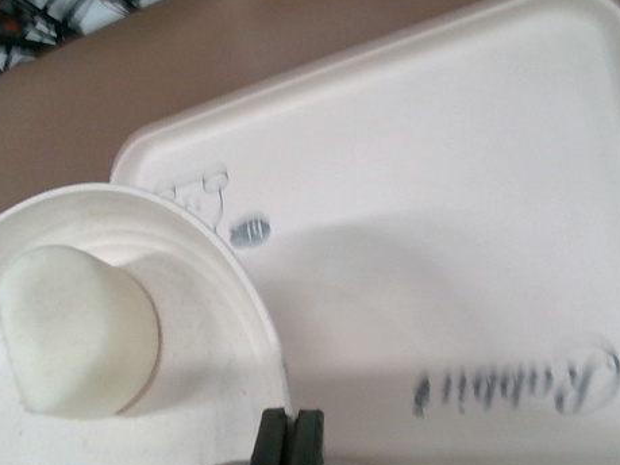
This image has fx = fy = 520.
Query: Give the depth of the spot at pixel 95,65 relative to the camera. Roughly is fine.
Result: 41 cm
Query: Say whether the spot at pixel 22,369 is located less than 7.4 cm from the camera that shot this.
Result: No
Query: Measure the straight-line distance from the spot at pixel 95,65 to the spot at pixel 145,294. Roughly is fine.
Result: 28 cm
